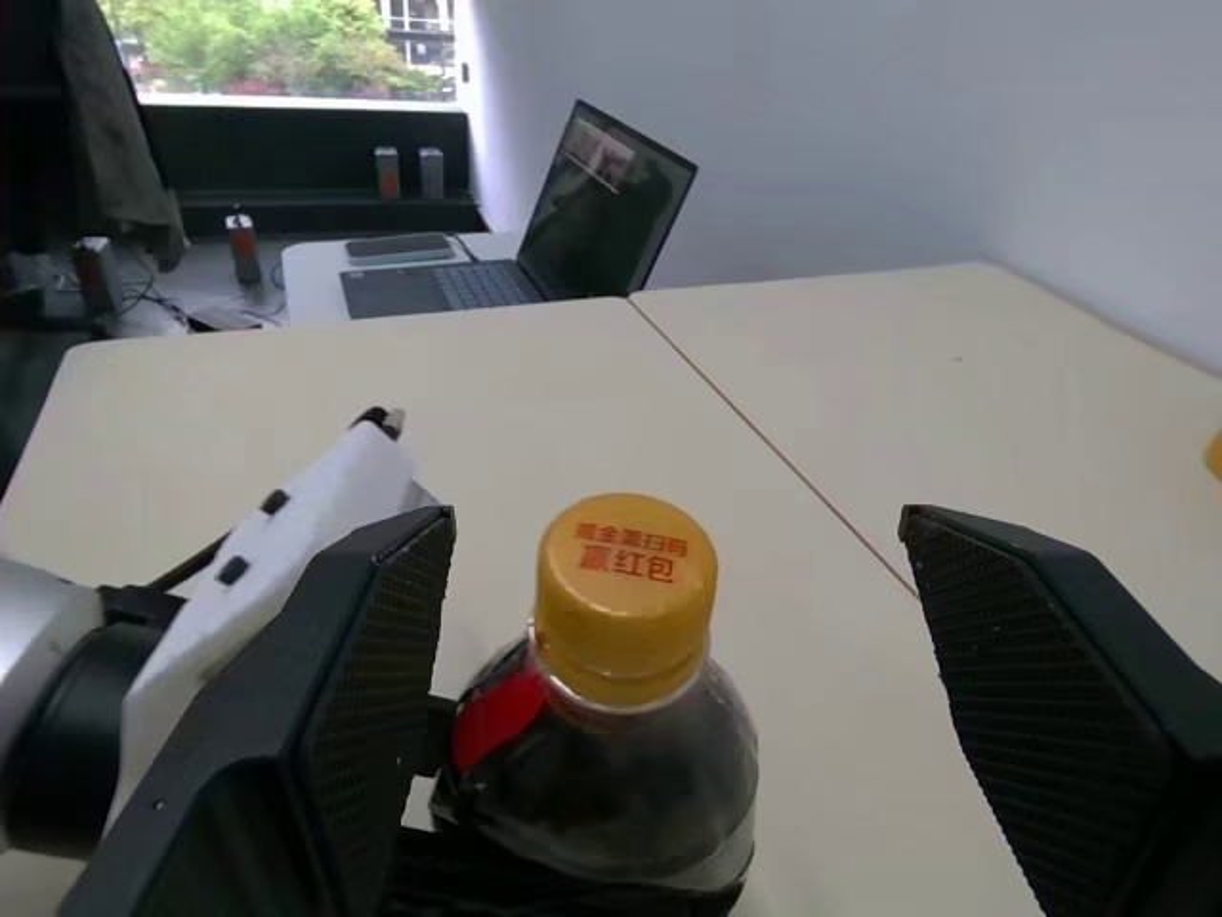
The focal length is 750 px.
Q: Image-space vertical direction needed to move the yellow cap at column 625, row 558 onto the bottle: up or down?
A: down
Q: quick one: in the image, would the laptop go down or up to get to the yellow cap at column 625, row 558?
A: down
Q: For grasp planning: is the width of the yellow cap at column 625, row 558 less than 6 centimeters?
A: Yep
